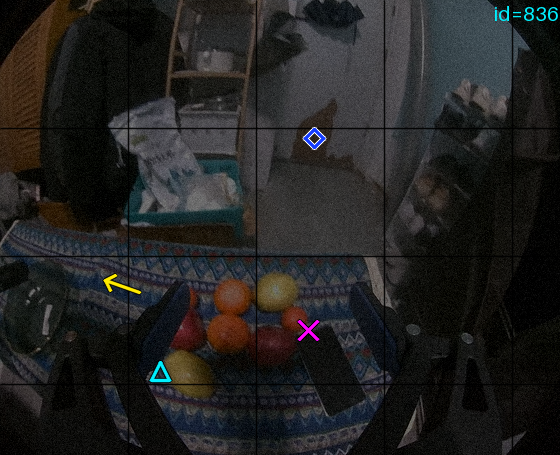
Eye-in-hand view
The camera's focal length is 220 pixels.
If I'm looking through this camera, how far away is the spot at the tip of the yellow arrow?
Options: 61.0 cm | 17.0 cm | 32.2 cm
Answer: 32.2 cm
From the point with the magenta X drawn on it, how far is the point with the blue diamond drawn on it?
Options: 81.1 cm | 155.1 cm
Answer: 155.1 cm
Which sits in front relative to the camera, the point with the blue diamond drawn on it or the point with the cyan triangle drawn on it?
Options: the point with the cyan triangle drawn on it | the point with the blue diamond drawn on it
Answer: the point with the cyan triangle drawn on it
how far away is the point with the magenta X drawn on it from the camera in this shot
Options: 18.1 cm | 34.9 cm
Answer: 34.9 cm
